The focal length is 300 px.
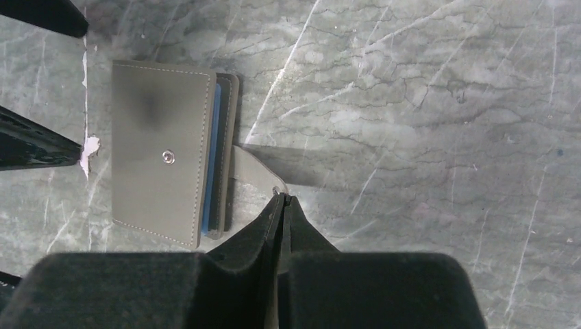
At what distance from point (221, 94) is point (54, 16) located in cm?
10.2

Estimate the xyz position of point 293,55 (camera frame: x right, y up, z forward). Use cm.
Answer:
(-0.1, 6.1, 16.9)

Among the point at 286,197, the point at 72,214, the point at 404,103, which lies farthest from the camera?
the point at 72,214

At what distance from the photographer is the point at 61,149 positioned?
12.9 cm

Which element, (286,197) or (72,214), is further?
(72,214)

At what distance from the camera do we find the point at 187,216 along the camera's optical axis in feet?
0.574

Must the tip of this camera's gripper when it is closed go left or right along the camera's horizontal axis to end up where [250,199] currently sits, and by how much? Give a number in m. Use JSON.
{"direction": "left", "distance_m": 0.024}

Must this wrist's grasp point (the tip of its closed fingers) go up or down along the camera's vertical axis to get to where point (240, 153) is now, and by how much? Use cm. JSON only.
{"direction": "up", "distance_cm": 2.4}

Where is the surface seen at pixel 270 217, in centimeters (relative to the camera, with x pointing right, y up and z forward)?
(-0.9, -2.0, 11.0)

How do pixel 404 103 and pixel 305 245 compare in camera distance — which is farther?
pixel 404 103

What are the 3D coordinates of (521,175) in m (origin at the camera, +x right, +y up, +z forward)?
(0.120, -0.007, 0.157)

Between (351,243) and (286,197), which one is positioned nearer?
(286,197)

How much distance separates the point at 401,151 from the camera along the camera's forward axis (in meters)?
0.167

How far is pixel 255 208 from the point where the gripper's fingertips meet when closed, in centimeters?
4.9

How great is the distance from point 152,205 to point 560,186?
0.229 m

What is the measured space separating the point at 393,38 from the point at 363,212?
0.099m

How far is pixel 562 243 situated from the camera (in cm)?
15.9

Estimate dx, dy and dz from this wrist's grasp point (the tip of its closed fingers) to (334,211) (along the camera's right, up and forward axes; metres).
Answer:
(0.029, -0.011, 0.033)

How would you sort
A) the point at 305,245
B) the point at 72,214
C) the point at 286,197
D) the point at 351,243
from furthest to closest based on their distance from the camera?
the point at 72,214
the point at 351,243
the point at 286,197
the point at 305,245

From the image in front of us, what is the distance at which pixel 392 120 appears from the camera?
165mm

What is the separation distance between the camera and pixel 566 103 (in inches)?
5.76

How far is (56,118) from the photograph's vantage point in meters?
0.210

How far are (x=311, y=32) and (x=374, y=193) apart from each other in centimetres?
9.8

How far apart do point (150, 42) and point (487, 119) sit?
201 mm

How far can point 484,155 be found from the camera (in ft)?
0.520

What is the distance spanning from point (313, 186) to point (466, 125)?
91 mm

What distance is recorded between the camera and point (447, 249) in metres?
0.172
